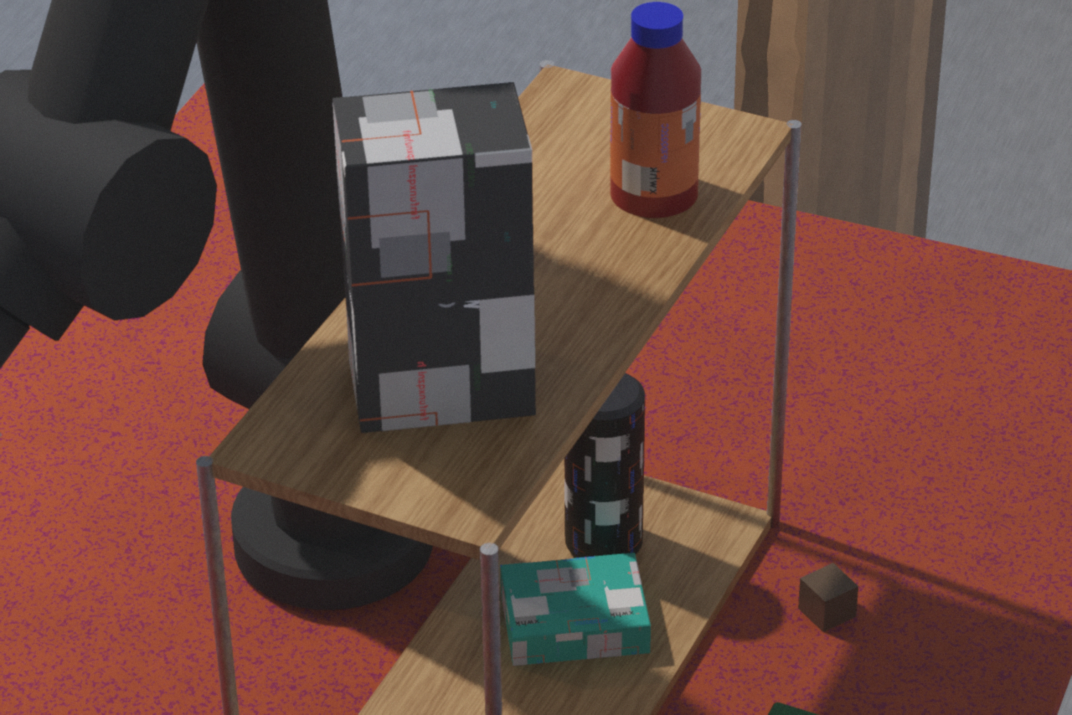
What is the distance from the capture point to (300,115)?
171.2 cm

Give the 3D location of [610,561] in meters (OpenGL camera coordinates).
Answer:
(0.050, -0.135, -1.925)

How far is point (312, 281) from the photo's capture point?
179.6cm

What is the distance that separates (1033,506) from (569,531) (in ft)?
1.080

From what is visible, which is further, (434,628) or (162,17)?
(434,628)

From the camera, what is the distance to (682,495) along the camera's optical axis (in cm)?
201.6

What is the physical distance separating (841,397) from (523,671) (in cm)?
37.1

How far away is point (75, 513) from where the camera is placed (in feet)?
6.636

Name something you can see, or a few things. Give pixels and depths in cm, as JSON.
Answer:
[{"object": "can", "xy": [608, 477], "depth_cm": 190.7}, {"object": "bottle", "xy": [655, 116], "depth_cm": 168.1}]

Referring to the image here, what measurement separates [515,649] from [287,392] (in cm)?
34.6

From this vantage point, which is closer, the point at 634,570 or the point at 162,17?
the point at 162,17

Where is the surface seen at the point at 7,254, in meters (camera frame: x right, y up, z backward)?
(-0.277, 0.054, -1.526)

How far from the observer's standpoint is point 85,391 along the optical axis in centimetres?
213.0

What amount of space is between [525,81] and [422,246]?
100.83 inches

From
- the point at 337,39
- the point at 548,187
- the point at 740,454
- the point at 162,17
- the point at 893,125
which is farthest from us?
the point at 337,39

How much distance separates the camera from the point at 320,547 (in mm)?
1940

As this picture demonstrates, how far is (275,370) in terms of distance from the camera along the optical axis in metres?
1.848

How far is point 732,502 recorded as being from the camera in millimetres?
2010
